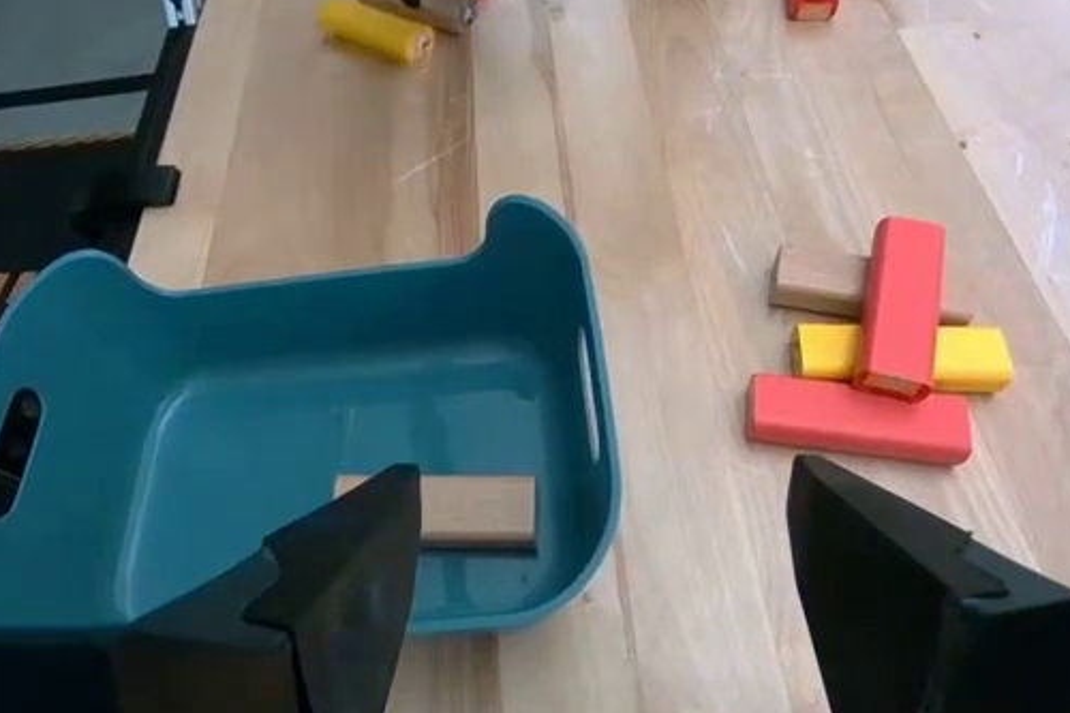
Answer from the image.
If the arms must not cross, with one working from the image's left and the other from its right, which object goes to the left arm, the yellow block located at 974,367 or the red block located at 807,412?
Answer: the red block
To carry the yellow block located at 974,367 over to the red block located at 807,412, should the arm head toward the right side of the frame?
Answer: no
